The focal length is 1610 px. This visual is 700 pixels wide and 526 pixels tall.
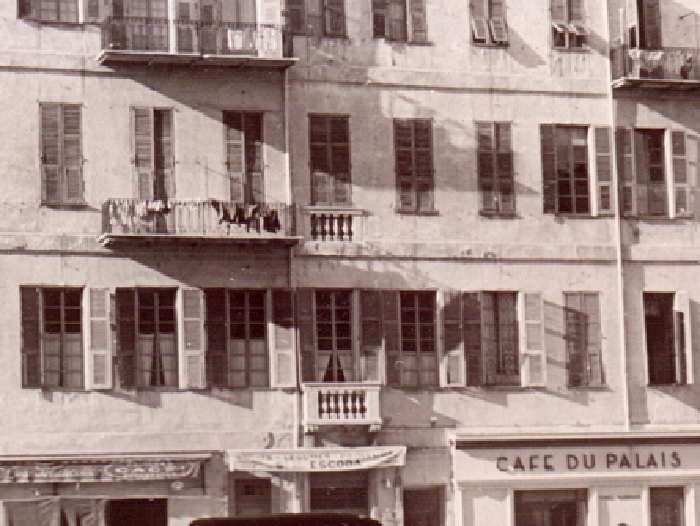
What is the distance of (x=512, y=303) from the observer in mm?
35355

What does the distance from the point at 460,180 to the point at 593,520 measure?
7952mm

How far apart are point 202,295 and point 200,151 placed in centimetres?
299

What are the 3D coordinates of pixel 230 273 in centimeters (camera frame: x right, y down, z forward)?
(-247, 21, 3336)

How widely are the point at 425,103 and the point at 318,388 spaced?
6.74m

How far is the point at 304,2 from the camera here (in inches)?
1361

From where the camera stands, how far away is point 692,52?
36827 millimetres

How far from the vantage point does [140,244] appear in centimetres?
3272

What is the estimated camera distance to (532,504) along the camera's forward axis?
34.9m

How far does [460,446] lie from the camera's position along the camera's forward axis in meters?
34.4

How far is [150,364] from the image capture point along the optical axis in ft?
107

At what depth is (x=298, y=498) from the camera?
1313 inches

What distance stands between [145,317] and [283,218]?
138 inches

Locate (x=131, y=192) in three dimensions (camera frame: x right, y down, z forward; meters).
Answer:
(-4.46, -1.43, 32.90)

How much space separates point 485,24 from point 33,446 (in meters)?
13.5

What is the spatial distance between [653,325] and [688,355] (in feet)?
3.34

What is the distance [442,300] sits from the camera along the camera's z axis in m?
34.8

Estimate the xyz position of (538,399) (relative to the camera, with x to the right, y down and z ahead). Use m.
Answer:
(4.12, 2.97, 35.17)
